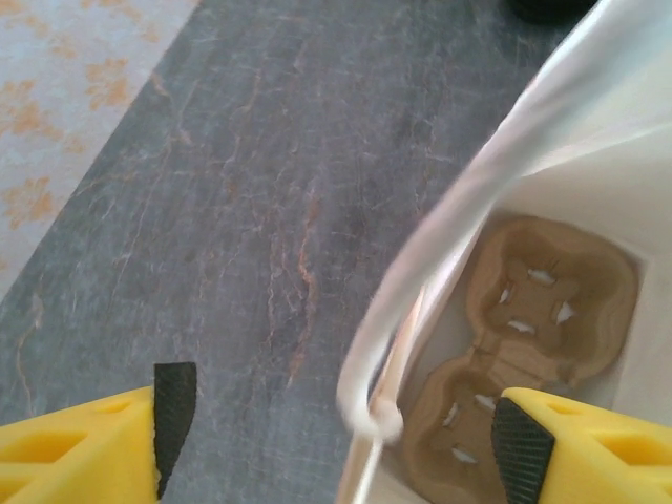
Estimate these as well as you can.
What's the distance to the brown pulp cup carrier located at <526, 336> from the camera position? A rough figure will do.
Approx. 12 inches
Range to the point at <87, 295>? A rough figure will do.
Approx. 16 inches
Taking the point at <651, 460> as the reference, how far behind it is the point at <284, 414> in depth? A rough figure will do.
Approx. 11 inches
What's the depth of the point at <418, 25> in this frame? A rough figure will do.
Approx. 16 inches
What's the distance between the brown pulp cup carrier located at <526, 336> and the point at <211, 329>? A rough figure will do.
Approx. 11 inches
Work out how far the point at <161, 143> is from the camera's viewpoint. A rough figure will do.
Approx. 17 inches
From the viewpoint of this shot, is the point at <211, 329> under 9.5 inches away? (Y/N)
N
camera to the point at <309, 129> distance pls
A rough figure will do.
Approx. 16 inches
